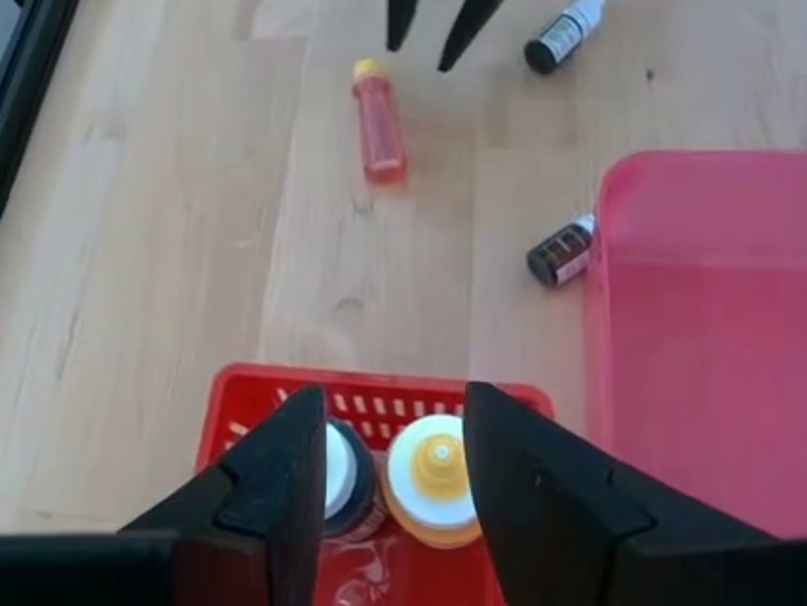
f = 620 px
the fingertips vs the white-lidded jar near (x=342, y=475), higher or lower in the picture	Higher.
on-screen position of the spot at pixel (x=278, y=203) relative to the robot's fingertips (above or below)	Above.
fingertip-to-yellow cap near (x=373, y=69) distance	0.244 m.
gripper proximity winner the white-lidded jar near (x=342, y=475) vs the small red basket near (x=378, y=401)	The white-lidded jar.
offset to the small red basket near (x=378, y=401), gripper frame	0.005 m right; 0.049 m down; 0.087 m forward.
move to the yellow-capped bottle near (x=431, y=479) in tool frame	0.013 m right; 0.035 m down; 0.025 m forward.
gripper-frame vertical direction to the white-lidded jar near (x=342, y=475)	Down.
